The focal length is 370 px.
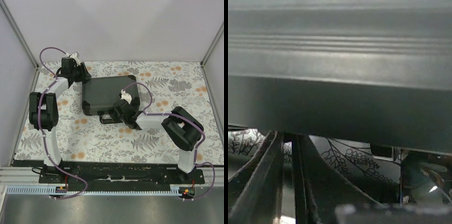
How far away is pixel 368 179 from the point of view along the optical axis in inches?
6.27

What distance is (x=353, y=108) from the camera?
0.287ft

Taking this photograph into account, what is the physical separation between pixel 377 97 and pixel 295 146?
0.153 ft

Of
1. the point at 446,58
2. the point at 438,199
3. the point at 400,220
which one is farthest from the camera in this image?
the point at 438,199

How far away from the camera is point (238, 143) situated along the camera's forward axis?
0.587 feet

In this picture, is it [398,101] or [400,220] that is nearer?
[400,220]

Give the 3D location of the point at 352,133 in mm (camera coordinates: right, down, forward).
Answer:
(3, 5, 93)

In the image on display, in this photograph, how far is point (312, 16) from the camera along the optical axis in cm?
8.6

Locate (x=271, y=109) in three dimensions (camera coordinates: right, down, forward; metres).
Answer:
(-0.018, -0.001, 0.094)

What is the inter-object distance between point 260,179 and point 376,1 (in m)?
0.049

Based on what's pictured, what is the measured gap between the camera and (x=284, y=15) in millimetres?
87

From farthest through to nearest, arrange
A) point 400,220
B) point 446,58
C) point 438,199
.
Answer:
point 438,199 → point 446,58 → point 400,220

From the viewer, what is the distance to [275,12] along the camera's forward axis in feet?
0.289

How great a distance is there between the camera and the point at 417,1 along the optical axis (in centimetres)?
8.0

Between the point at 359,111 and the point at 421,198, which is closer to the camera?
the point at 359,111

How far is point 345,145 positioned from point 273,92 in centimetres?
7.6

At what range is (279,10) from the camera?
8.8cm

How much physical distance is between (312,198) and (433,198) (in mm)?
60

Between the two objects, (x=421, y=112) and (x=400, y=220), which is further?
(x=421, y=112)

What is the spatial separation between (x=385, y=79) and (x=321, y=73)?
14 mm

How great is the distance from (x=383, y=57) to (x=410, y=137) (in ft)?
0.067

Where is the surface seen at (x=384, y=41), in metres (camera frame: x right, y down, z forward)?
(0.009, -0.015, 0.081)

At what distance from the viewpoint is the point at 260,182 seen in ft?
0.284
